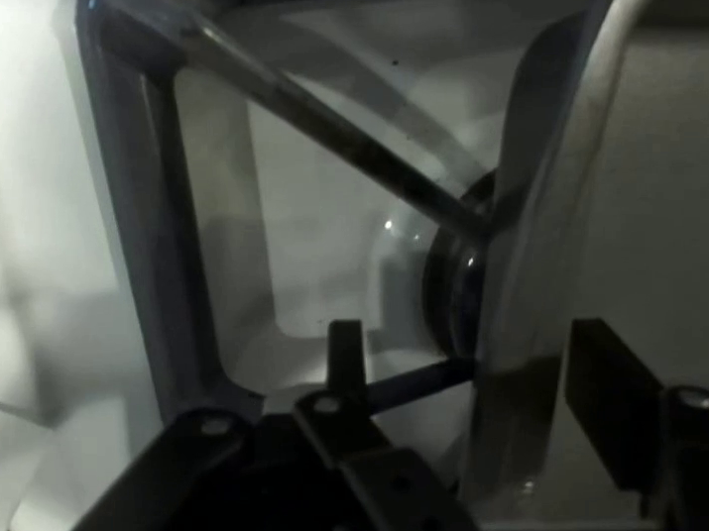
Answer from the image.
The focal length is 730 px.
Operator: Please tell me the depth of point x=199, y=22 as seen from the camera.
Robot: 140 millimetres.
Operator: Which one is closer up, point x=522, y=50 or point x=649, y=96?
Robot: Point x=649, y=96.
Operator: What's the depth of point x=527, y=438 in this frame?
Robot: 144 millimetres.
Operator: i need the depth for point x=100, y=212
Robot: 169 millimetres.
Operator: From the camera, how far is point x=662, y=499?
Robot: 106 millimetres.
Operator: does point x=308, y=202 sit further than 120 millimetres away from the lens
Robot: Yes.
